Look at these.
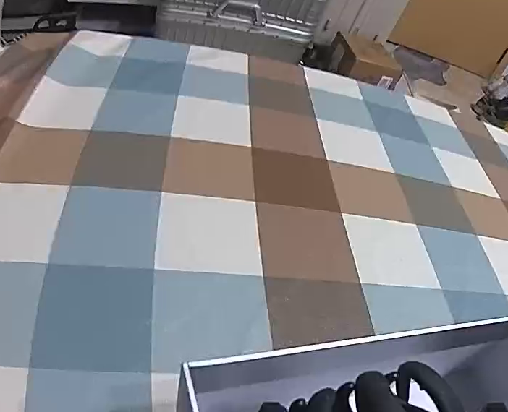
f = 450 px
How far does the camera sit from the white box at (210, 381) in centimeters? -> 15.2
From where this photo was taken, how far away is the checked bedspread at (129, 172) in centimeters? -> 29.8
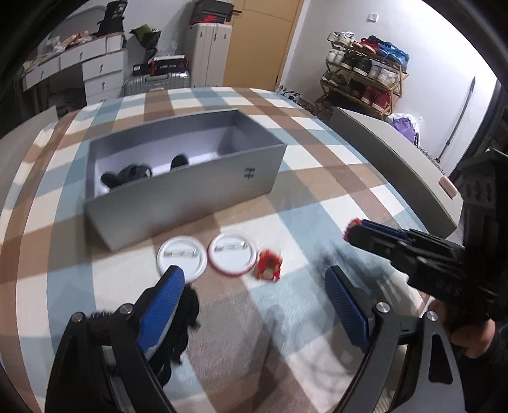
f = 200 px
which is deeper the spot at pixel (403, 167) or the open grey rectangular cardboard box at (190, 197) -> spot at pixel (403, 167)
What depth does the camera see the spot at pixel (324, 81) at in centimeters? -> 125.5
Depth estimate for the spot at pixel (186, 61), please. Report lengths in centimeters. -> 92.9
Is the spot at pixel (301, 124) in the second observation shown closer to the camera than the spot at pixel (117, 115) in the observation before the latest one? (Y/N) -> N
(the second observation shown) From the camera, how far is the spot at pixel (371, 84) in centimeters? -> 100.8
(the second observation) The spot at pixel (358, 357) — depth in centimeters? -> 11.9
